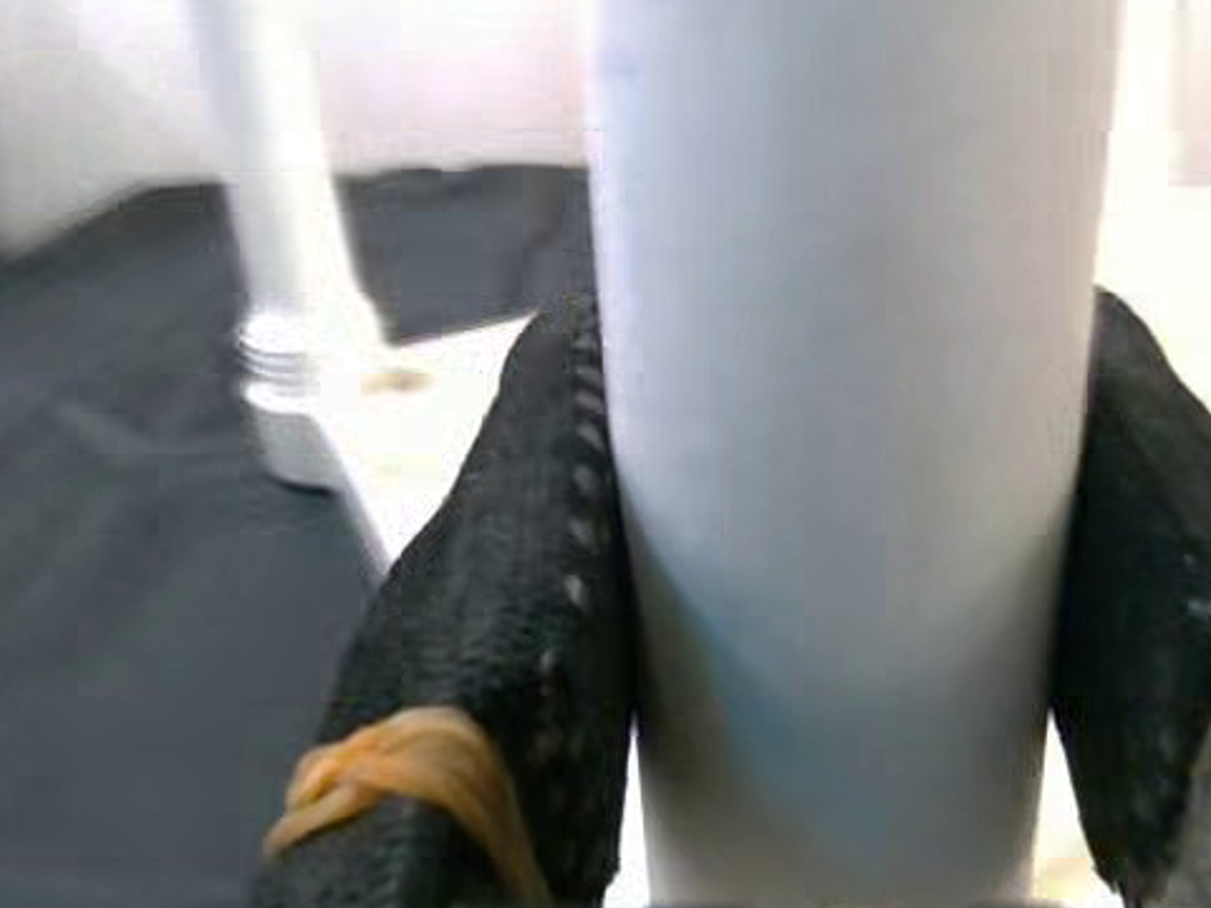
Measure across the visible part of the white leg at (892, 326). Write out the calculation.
Actual span ~ 3.0 cm
Opposite edges: (604, 316), (1085, 333)
Span in pixels = sqrt((1085 - 604)**2 + (333 - 316)**2) = 481 px
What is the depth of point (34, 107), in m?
0.790
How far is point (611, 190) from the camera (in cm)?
6.2
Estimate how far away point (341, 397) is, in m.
0.363
